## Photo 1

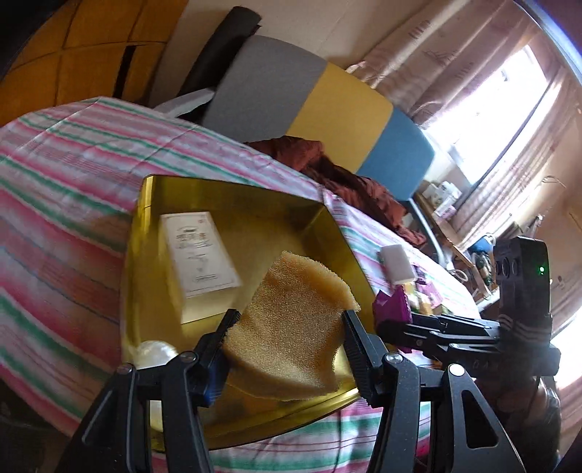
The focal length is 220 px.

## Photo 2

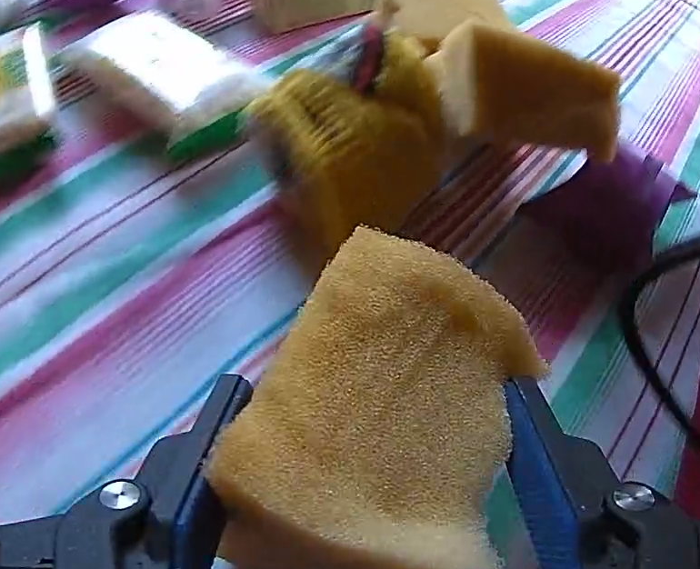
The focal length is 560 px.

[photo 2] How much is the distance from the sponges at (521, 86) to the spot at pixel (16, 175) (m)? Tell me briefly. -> Straight line: 0.190 m.
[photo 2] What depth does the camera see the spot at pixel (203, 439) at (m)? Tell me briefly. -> Approximately 0.094 m.
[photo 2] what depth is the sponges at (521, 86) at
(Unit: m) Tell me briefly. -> Roughly 0.164 m from the viewpoint.
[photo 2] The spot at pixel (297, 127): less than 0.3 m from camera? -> yep
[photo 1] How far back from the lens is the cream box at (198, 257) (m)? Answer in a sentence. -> It's roughly 0.183 m from the lens.
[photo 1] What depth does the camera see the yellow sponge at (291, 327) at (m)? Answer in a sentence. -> The depth is 0.100 m.
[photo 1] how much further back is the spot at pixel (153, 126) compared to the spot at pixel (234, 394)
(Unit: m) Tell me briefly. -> 0.189 m farther.
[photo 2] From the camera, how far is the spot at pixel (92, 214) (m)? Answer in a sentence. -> I'd estimate 0.186 m.
